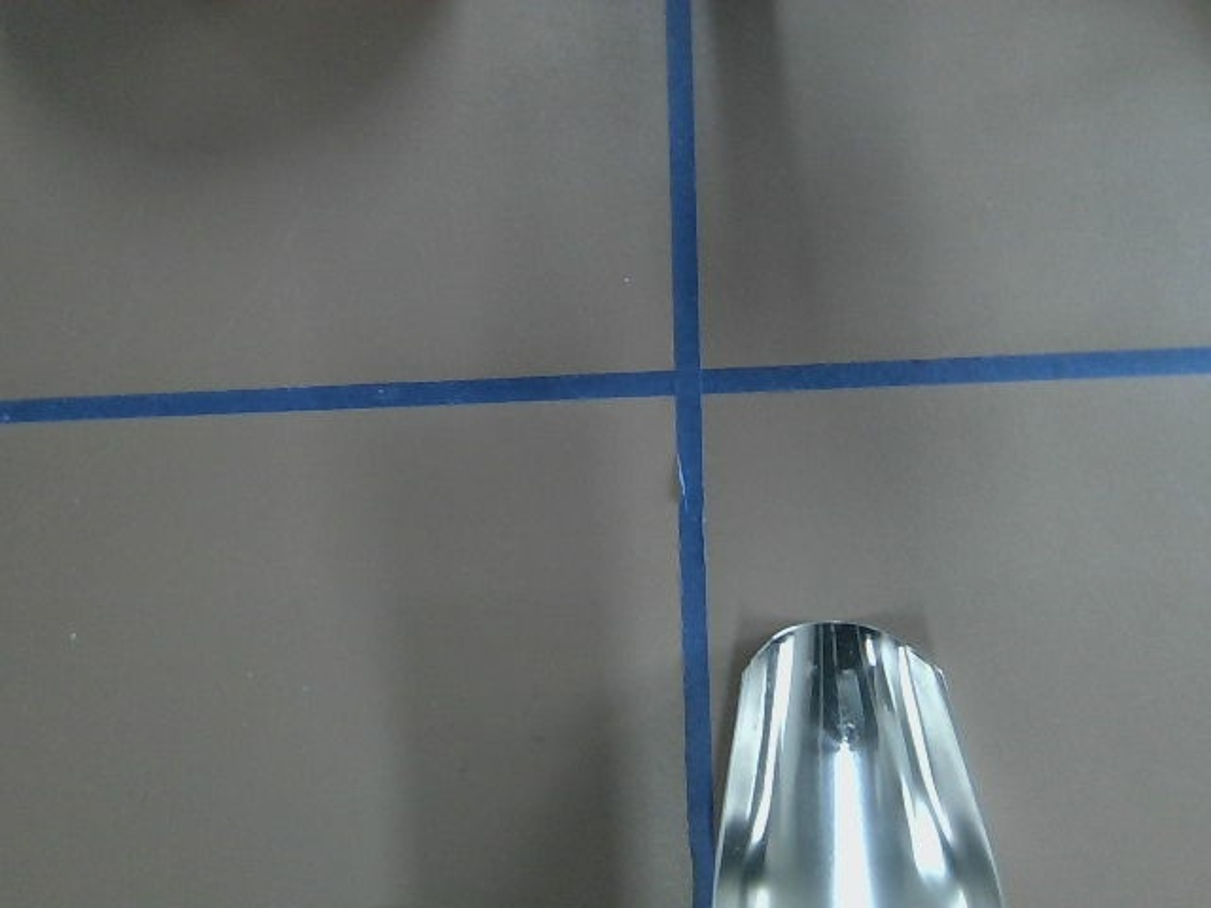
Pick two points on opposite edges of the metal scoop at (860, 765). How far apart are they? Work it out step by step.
Physical span ≈ 8.3 cm
Endpoints: (729, 765), (964, 765)
Span in the image = 964 - 729 = 235 px
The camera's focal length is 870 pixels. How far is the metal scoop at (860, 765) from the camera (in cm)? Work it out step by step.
Depth = focal length · physical span / span in the image = 870 · 8.3 / 235 = 30.7 cm
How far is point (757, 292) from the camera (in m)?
0.339
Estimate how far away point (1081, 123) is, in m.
0.327
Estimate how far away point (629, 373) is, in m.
0.343
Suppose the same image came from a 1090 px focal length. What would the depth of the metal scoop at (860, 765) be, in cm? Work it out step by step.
Depth = focal length · physical span / span in the image = 1090 · 8.3 / 235 = 38.5 cm
